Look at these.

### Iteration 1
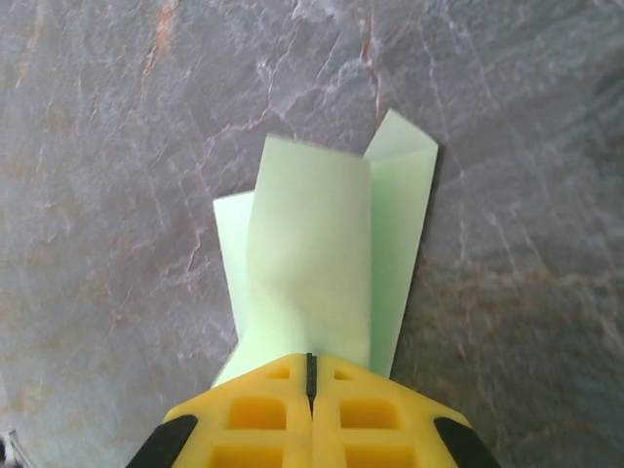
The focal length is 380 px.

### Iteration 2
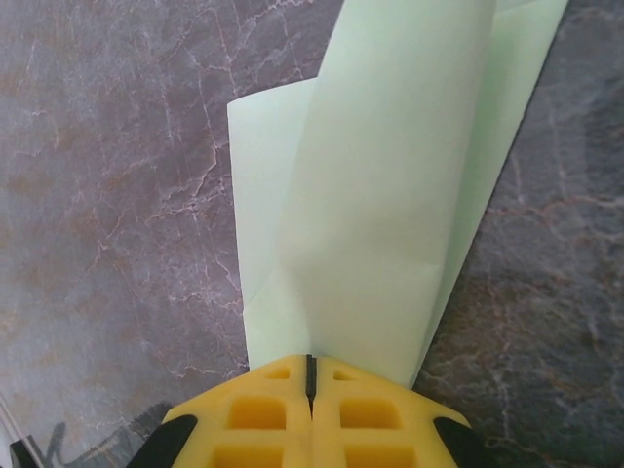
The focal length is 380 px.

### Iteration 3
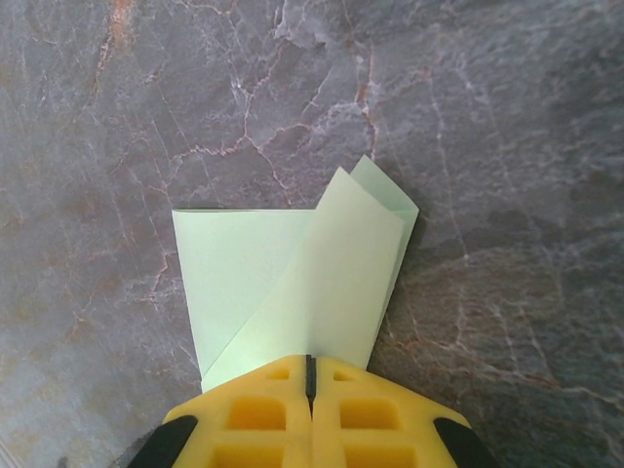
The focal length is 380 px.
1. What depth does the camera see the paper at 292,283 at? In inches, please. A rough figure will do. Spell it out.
Four inches.
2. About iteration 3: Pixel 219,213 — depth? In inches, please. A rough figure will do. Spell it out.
Four inches.
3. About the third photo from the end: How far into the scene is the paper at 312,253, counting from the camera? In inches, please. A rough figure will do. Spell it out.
Three inches.
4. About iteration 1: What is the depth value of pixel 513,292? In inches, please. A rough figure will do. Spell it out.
Three inches.
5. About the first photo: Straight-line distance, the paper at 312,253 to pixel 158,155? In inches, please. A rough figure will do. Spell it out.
Four inches.
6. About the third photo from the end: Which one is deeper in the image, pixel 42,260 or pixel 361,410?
Pixel 42,260.
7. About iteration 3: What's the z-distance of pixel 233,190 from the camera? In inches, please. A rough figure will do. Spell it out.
Four inches.
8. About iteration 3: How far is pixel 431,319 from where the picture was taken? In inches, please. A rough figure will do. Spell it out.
Three inches.
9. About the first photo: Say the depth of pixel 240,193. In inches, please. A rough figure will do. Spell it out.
Five inches.
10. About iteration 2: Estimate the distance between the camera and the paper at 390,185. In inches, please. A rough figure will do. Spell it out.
Three inches.
